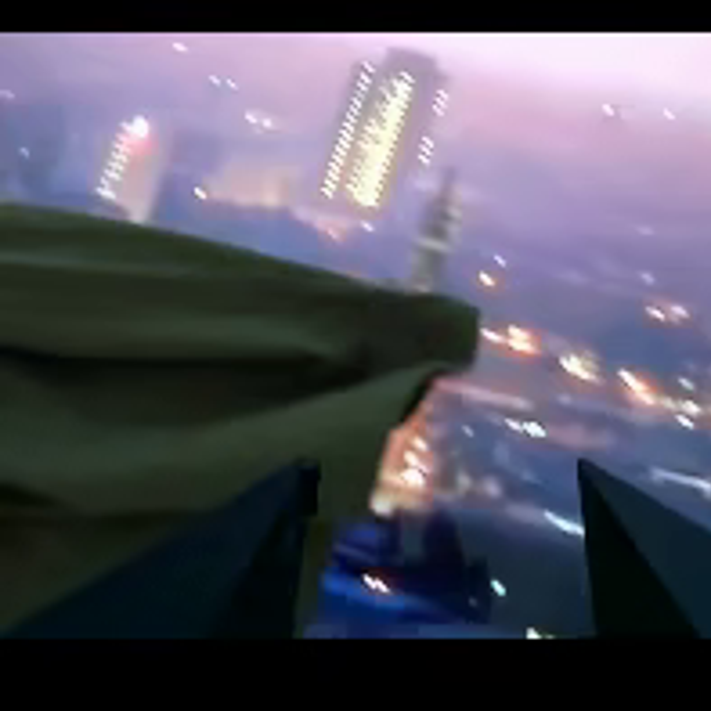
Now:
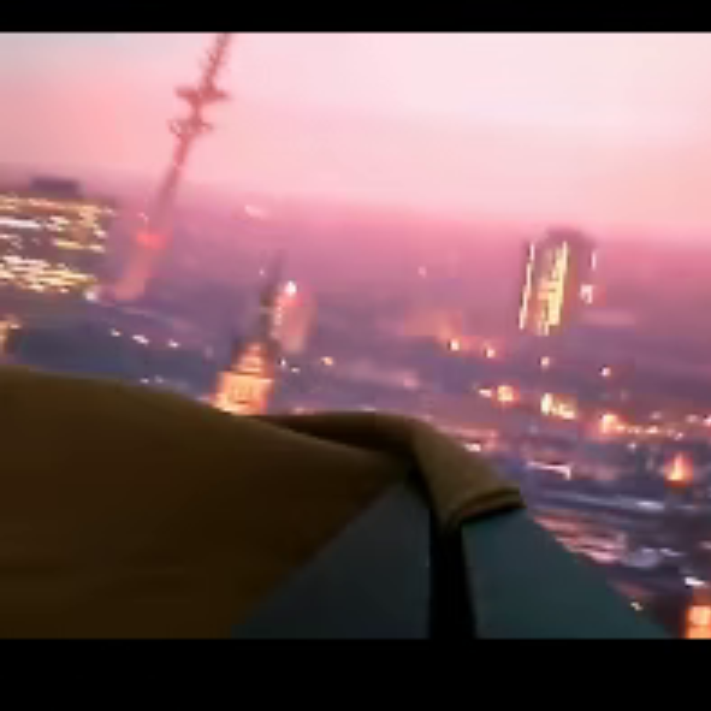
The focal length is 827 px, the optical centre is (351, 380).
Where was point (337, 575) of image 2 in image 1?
on the gripper
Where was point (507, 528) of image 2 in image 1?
on the gripper
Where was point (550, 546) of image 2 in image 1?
on the gripper
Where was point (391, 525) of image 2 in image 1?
on the gripper
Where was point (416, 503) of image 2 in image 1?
on the gripper
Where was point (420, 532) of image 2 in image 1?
on the gripper
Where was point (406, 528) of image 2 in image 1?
on the gripper
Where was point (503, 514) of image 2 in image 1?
on the gripper
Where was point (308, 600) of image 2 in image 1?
on the gripper
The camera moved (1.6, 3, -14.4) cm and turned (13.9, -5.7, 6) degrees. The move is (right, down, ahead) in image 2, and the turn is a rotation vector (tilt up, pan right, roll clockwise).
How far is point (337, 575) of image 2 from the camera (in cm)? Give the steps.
In image 1: it moves with the camera, so can't triangulate
Depth ≈ 11.4 cm
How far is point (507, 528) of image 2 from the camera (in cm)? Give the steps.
In image 1: it moves with the camera, so can't triangulate
Depth ≈ 13.0 cm
